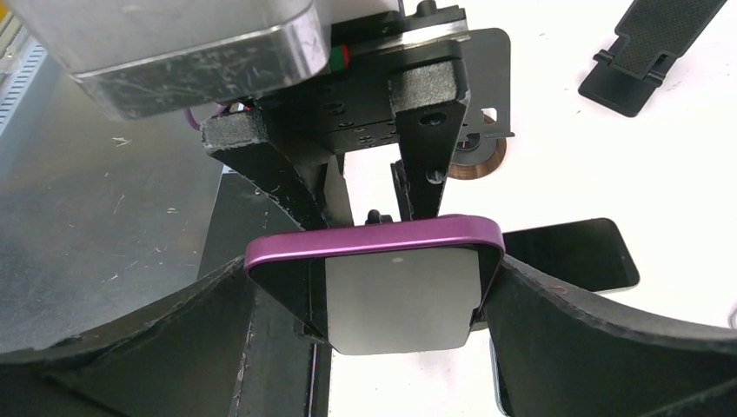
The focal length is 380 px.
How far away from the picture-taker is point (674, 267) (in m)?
0.346

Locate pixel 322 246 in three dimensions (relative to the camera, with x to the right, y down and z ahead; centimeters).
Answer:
(-1.2, 0.9, 9.9)

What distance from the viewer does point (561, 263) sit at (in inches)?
13.94

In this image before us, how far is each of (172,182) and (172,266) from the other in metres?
0.108

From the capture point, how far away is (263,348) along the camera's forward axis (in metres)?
0.350

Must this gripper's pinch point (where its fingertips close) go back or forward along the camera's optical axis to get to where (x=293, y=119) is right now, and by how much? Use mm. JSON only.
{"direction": "back", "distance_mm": 22}

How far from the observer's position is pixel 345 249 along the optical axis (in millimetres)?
98

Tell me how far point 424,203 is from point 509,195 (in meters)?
0.275

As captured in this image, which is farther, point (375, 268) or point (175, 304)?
point (375, 268)

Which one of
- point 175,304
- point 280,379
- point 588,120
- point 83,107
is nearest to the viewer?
point 175,304

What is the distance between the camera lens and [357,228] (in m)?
0.101

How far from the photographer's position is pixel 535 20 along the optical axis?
1.676 feet

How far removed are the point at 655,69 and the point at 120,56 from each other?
48.8 centimetres

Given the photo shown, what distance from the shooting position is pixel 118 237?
0.420 metres

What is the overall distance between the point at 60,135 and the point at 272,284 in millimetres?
563

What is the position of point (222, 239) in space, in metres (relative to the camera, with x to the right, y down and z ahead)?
(-0.158, 0.030, 0.404)

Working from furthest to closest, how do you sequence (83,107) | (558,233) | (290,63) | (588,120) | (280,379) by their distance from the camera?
(83,107), (588,120), (558,233), (280,379), (290,63)

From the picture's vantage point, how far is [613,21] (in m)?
0.495

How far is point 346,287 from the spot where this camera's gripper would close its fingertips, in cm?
3.0

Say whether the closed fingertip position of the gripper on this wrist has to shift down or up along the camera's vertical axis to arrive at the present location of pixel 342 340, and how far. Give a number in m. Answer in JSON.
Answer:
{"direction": "down", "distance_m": 0.041}

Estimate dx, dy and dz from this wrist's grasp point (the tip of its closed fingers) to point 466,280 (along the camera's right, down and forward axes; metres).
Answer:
(0.032, 0.004, -0.030)

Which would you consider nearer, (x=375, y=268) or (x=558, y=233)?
(x=375, y=268)

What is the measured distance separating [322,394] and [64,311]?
288mm

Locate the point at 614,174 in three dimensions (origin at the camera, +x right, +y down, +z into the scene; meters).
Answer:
(0.260, -0.040, 0.395)

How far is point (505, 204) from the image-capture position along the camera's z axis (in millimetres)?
393

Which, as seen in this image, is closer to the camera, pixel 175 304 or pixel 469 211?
pixel 175 304

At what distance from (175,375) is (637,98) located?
50.8 cm
